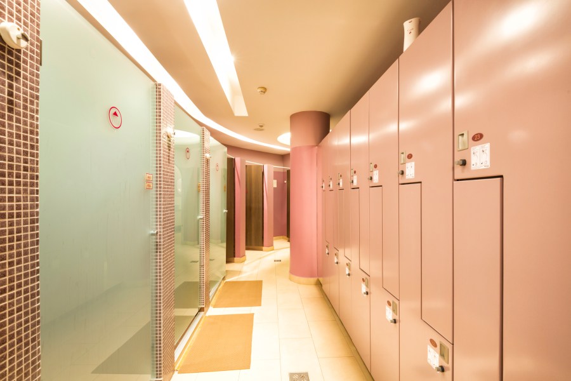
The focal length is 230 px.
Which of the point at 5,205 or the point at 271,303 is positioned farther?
the point at 271,303

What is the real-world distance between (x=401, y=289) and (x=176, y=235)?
1.86m

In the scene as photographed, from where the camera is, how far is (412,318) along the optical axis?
1.28 metres

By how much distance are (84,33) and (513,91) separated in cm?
182

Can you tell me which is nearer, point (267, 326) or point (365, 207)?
point (365, 207)

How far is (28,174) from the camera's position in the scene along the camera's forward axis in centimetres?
83

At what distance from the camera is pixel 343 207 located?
2516 millimetres

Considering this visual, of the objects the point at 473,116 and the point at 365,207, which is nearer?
the point at 473,116

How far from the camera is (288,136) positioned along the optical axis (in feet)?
19.6

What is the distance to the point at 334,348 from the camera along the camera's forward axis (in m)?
2.27

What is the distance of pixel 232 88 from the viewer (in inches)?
138

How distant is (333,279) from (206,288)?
1658 mm

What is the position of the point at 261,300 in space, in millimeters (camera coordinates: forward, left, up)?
(3326, 359, -1610)

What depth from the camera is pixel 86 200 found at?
1135 millimetres

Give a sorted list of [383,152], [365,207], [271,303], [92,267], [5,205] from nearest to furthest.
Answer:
[5,205], [92,267], [383,152], [365,207], [271,303]

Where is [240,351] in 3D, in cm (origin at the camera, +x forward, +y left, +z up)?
(223, 45, -159)

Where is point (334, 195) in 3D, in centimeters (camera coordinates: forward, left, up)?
(290, -62, -7)

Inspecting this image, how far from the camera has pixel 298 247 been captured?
12.8 ft

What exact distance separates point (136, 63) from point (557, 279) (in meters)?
3.60

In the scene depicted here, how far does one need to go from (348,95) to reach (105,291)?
3354mm

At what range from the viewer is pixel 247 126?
4.79 metres

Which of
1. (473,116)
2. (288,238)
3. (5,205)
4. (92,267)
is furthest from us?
(288,238)

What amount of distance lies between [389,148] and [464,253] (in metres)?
0.79
